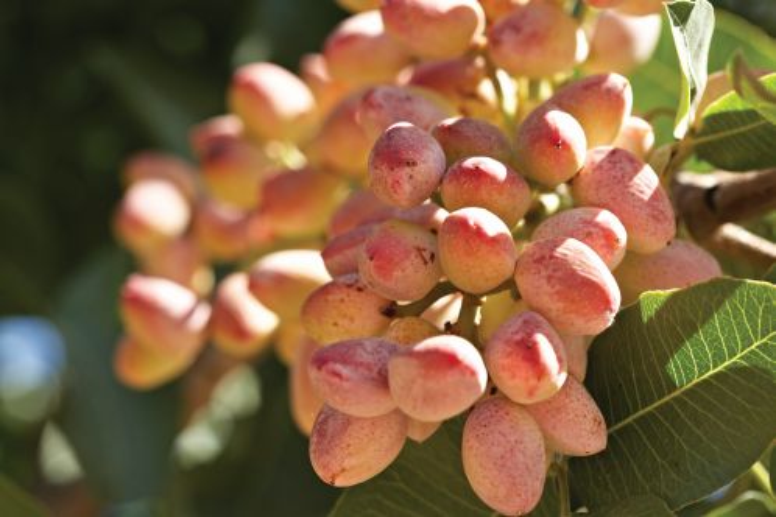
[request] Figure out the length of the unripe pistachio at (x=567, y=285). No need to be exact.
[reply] That's around 2 centimeters.
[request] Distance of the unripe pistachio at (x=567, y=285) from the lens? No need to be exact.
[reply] The camera is 41 centimeters from the unripe pistachio at (x=567, y=285).
